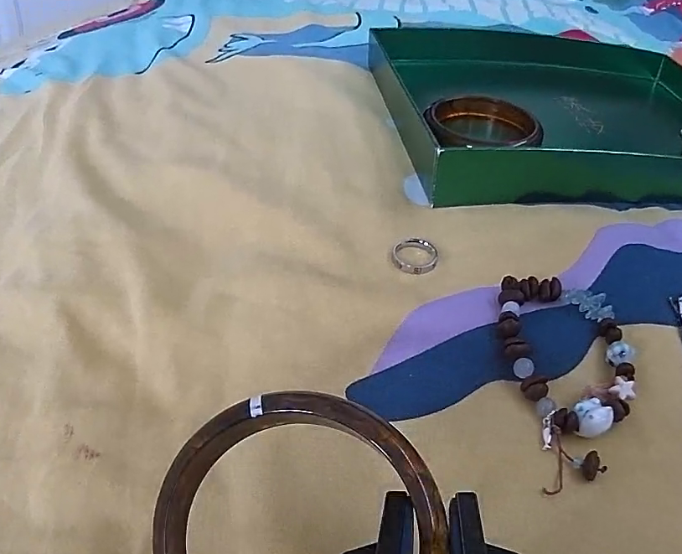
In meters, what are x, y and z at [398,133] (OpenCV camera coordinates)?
(0.034, -0.092, 0.321)

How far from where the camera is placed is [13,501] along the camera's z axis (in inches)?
5.97

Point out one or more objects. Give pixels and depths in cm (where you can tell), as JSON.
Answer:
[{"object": "brown tortoiseshell bangle", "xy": [297, 520]}, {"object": "bead bracelet", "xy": [565, 361]}, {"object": "green tray", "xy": [618, 186], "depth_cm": 26.4}, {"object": "silver band", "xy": [414, 256]}, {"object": "yellow bedspread", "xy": [83, 302], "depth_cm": 22.5}, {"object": "amber bangle", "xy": [483, 122]}]

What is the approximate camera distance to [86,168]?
1.038 ft

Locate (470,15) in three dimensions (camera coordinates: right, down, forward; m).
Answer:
(0.135, -0.312, 0.537)

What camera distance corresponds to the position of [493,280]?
222 millimetres

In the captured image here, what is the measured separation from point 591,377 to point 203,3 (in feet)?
2.434

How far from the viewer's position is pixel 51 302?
0.741ft

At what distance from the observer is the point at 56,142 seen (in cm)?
35.4

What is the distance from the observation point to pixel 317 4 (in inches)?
23.69

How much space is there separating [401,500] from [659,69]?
51.7 cm

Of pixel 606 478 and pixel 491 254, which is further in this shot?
pixel 491 254

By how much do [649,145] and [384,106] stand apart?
0.195 m

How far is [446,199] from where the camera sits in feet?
0.852

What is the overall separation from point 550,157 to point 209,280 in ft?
0.586

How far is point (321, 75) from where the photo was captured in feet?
1.298

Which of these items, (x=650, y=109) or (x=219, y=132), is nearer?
(x=219, y=132)

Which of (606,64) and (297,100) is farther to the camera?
(606,64)
